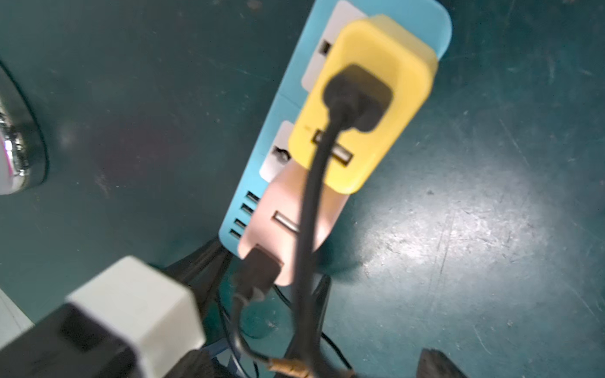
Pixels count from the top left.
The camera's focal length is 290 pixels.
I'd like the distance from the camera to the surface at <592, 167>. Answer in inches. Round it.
approximately 5 inches
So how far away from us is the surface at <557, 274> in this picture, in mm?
approximately 149 millimetres
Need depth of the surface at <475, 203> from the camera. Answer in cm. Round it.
approximately 15 centimetres
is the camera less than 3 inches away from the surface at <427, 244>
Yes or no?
no
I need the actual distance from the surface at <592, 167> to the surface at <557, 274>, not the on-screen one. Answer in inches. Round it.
approximately 2 inches
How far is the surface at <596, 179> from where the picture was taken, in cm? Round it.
approximately 13 centimetres
